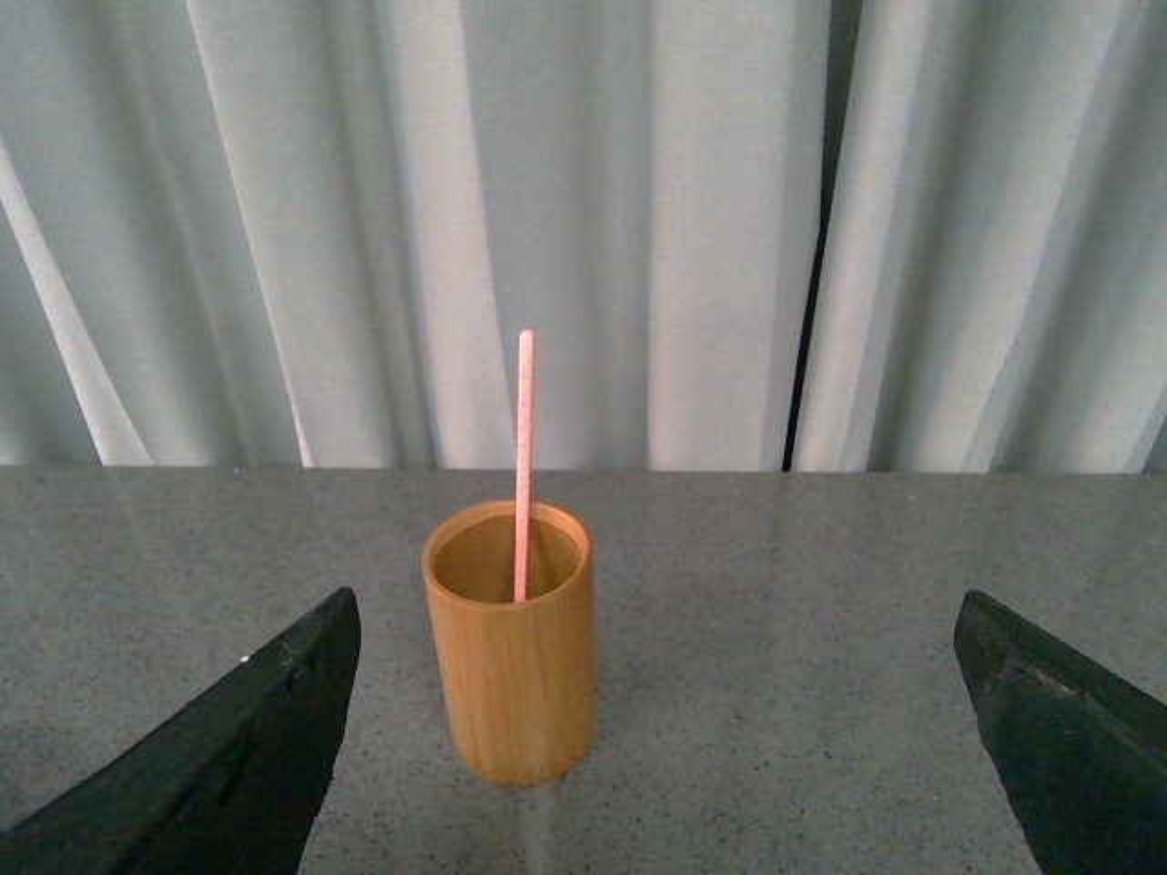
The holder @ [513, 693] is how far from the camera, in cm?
34.0 cm.
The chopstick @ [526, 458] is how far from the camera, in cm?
37.0 cm.
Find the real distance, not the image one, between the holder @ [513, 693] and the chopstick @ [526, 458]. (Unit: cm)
11.4 cm.
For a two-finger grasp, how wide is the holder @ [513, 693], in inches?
3.0 in.
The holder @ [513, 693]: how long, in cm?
14.6 cm.
